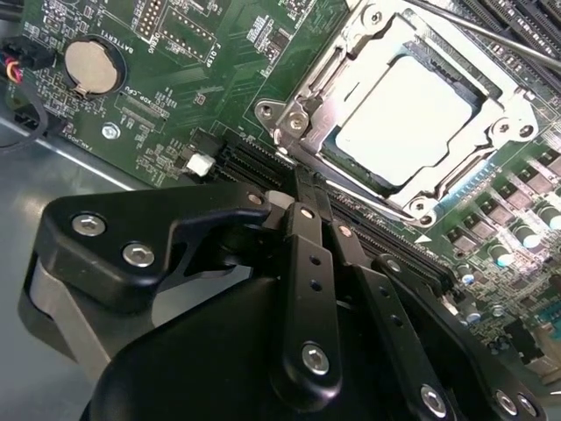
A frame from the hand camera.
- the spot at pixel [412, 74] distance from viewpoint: 5.0in
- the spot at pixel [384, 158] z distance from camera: 5.8in
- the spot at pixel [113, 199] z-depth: 3.2in
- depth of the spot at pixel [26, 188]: 5.3in
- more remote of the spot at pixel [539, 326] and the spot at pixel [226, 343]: the spot at pixel [539, 326]
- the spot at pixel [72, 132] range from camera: 6.1in
